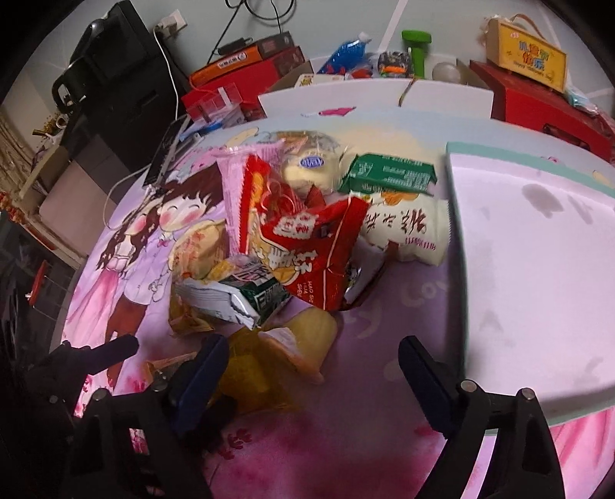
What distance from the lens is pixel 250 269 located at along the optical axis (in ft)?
0.489

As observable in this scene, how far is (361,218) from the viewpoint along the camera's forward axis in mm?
106

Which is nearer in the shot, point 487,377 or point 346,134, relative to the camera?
point 487,377

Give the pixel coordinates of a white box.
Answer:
[538,249]

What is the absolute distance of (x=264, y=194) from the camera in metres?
0.115

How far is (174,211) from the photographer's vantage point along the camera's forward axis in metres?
0.270

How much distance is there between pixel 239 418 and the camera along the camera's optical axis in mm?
135

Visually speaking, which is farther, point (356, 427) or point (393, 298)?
point (393, 298)

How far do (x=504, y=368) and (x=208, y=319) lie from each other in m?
0.197

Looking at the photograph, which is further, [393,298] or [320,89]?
[320,89]

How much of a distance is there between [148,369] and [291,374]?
10.3 cm

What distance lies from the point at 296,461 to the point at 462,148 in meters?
0.285

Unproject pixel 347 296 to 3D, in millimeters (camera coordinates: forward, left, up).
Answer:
(139, -21, -15)

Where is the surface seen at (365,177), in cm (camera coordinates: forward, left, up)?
(18.0, -4.4, 7.6)

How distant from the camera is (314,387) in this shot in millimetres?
136

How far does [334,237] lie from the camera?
0.113m

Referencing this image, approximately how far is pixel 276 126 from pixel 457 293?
1.102 ft

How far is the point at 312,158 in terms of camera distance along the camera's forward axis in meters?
0.173
